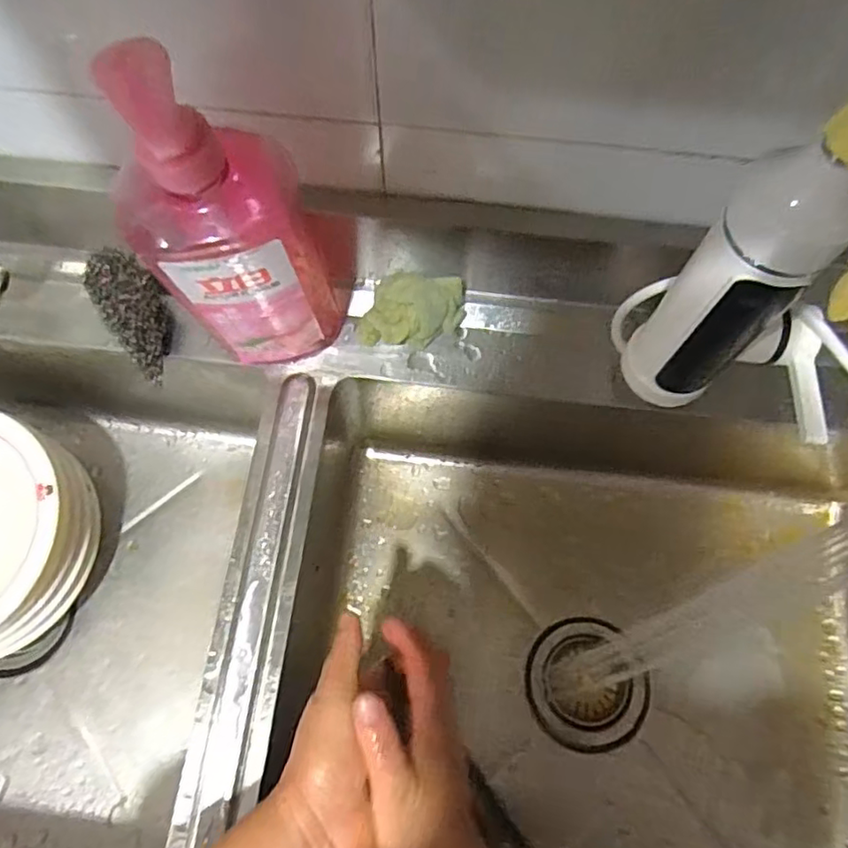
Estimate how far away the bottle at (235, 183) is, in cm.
37.0
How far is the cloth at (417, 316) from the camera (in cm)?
47.5
